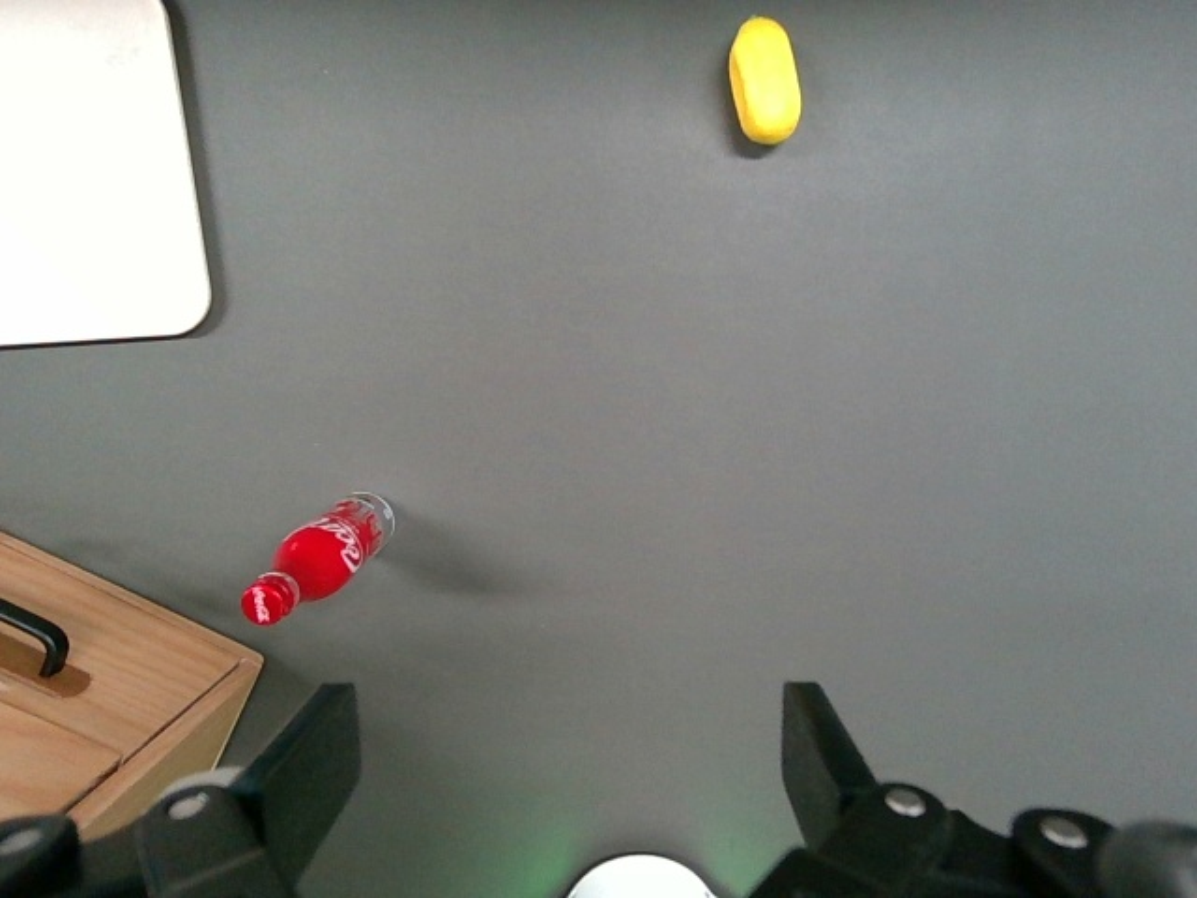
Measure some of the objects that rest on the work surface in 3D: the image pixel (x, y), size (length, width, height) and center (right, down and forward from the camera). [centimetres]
1. red coca-cola bottle: [317, 560]; [5.0, 4.5, 17.4]; [-19.3, 6.9, 52.5] cm

